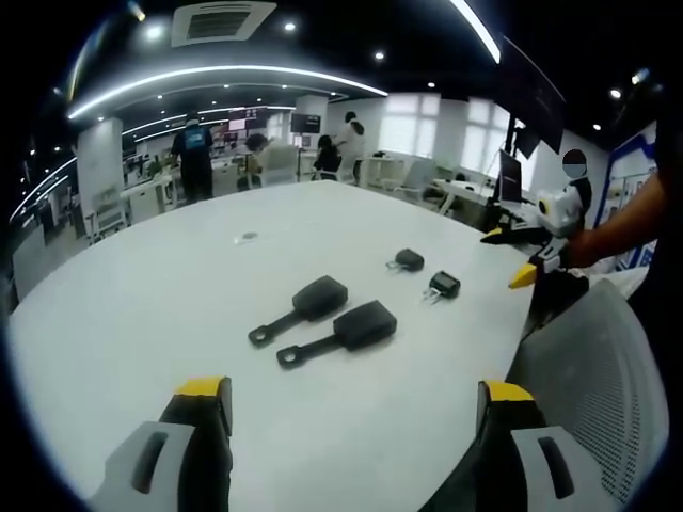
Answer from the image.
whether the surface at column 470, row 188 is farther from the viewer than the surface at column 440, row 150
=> no
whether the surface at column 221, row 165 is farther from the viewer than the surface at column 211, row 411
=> yes
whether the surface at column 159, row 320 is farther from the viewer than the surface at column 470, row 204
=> no
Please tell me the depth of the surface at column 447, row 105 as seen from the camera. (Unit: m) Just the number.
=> 3.53
